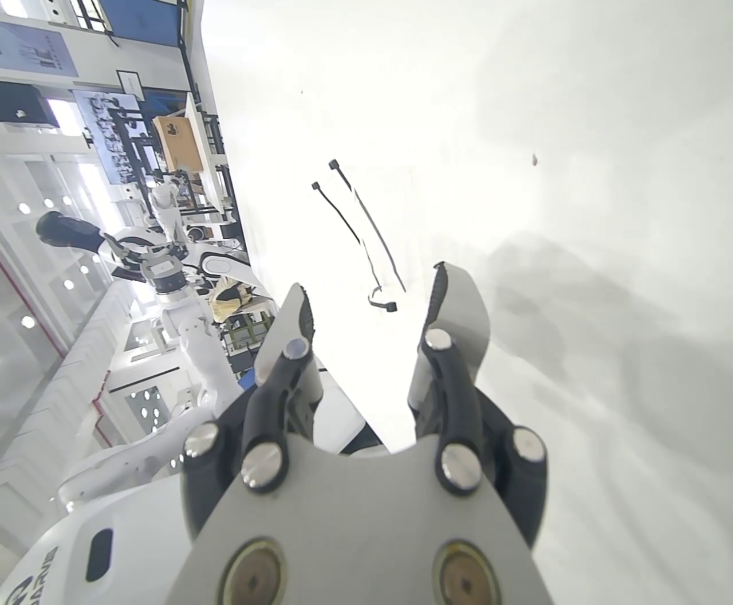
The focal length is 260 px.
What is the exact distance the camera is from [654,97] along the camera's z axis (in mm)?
68

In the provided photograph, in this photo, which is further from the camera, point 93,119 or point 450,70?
point 93,119

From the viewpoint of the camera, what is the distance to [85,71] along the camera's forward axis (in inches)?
120.61

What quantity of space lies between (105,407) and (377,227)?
18.153 feet

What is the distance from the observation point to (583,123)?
0.08 metres

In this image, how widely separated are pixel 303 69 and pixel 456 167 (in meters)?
0.19

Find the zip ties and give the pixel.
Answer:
(373, 229)

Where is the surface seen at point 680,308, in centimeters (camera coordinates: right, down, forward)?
(8.6, 0.7, 7.3)

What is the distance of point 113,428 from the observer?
3613 mm

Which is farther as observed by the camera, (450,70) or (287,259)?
(287,259)

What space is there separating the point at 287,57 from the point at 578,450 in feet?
1.14

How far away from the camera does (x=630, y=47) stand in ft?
0.23

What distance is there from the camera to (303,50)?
20.4 centimetres

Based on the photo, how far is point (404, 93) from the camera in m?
0.14

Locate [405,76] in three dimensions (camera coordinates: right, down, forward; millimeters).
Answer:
(12, -108, 132)

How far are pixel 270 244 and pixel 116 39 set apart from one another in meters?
5.09

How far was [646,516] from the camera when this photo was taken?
0.09 m
